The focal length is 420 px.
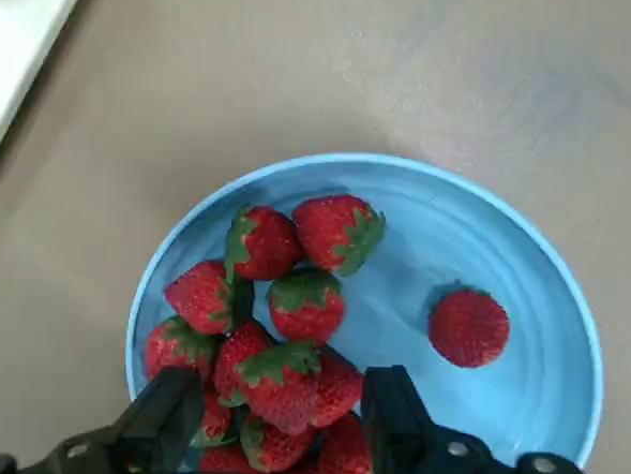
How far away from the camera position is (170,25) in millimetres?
179

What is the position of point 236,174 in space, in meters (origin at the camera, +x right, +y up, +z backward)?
(-0.036, 0.028, -0.188)

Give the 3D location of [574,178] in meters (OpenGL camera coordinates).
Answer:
(0.106, 0.024, -0.170)

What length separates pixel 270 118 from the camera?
181 mm

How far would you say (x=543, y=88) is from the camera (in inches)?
6.51

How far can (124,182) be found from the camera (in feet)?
0.640

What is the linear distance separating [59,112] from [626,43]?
9.45 inches

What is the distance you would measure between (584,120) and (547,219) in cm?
4.1

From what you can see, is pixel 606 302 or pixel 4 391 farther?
pixel 4 391

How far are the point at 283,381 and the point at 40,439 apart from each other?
0.605 ft

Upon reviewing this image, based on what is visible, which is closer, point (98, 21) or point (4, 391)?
point (98, 21)

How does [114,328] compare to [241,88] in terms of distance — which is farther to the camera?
[114,328]

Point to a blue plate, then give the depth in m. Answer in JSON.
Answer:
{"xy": [501, 255], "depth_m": 0.168}

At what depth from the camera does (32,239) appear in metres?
0.207

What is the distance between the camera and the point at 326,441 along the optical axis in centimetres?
18.4

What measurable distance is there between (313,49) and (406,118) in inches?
1.89

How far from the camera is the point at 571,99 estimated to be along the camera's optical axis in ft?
0.540

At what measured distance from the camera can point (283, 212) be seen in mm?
176
